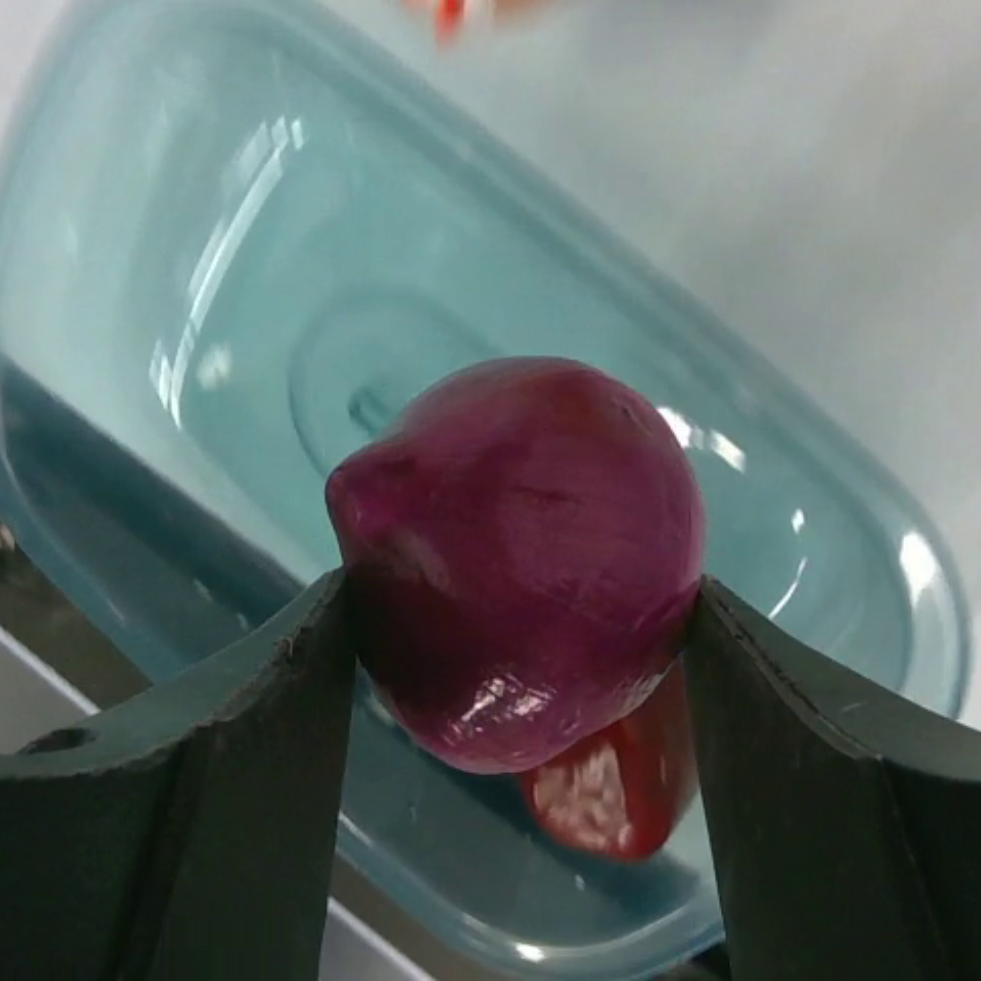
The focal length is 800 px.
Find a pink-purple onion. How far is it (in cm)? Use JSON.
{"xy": [522, 552], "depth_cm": 13.0}
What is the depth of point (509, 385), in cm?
14.7
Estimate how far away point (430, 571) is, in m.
0.132
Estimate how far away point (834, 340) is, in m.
0.287
